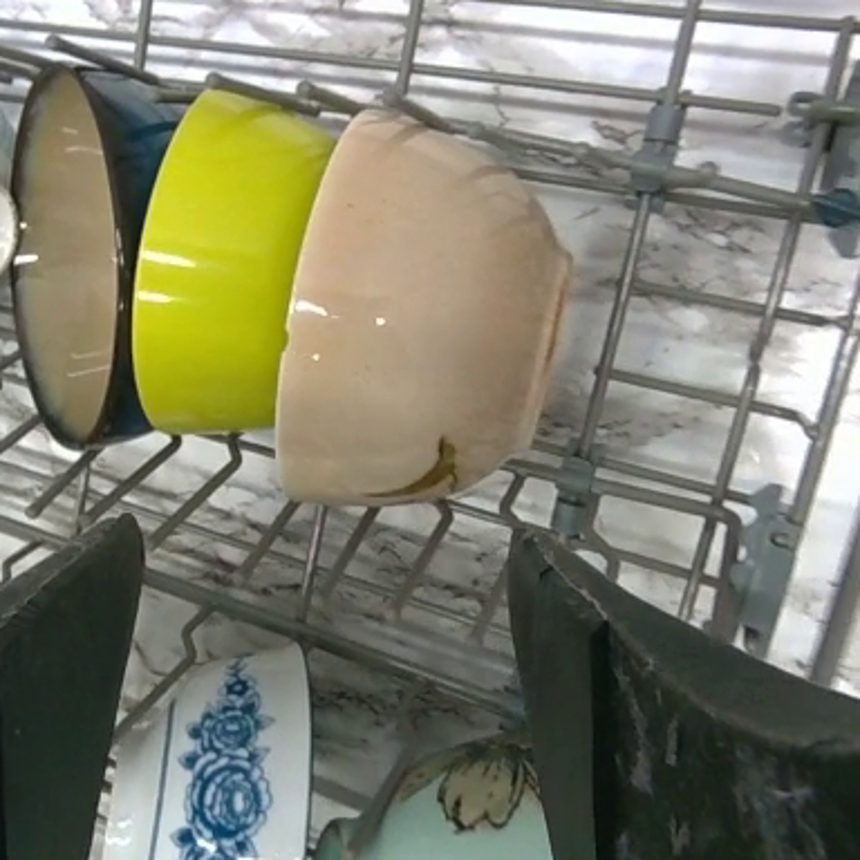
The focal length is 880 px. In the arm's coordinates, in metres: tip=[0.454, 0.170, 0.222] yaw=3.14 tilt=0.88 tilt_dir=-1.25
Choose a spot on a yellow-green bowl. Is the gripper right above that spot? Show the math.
Yellow-green bowl: pixel (245, 166)
Going straight down, the gripper lands at: (465, 486)
Gap right in the image ≈ -0.057 m
Gap up in the image ≈ 0.089 m
Image right, in the arm's axes = (cos(yaw), sin(yaw)) = (cos(3.14), sin(3.14)) = (-1.000, 0.002)
Image up, in the arm's axes = (-sin(yaw), cos(yaw)) = (-0.002, -1.000)
Move = gap right × image right + gap up × image up = -0.057 × (-1.000, 0.002) + 0.089 × (-0.002, -1.000) = (0.057, -0.089) m
New position = tip + move = (0.454, 0.170) + (0.057, -0.089) = (0.511, 0.081) m
Length of the move = √(0.057² + (-0.089)²) = 0.106 m
Lined up (within 0.02 m)? 0.106 ≥ 0.02, so no
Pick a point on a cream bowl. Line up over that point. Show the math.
Cream bowl: pixel (433, 269)
Going straight down, the gripper lands at: (465, 486)
Gap right in the image ≈ 0.000 m
Gap up in the image ≈ 0.055 m
Image right, in the arm's axes = (cos(yaw), sin(yaw)) = (cos(3.14), sin(3.14)) = (-1.000, 0.002)
Image up, in the arm's axes = (-sin(yaw), cos(yaw)) = (-0.002, -1.000)
Move = gap right × image right + gap up × image up = 0.000 × (-1.000, 0.002) + 0.055 × (-0.002, -1.000) = (0.000, -0.055) m
New position = tip + move = (0.454, 0.170) + (0.000, -0.055) = (0.454, 0.115) m
Length of the move = √(0.000² + (-0.055)²) = 0.055 m
Lined up before the move (within 0.02 m)? 0.055 ≥ 0.02, so no
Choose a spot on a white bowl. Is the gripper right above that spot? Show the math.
White bowl: pixel (204, 845)
Going straight down, the gripper lands at: (465, 486)
Gap right in the image ≈ -0.073 m
Gap up in the image ≈ -0.103 m
Image right, in the arm's axes = (cos(yaw), sin(yaw)) = (cos(3.14), sin(3.14)) = (-1.000, 0.002)
Image up, in the arm's axes = (-sin(yaw), cos(yaw)) = (-0.002, -1.000)
Move = gap right × image right + gap up × image up = -0.073 × (-1.000, 0.002) + (-0.103) × (-0.002, -1.000) = (0.073, 0.103) m
New position = tip + move = (0.454, 0.170) + (0.073, 0.103) = (0.527, 0.273) m
Length of the move = √(0.073² + 0.103²) = 0.126 m
Lined up (within 0.02 m)? 0.126 ≥ 0.02, so no
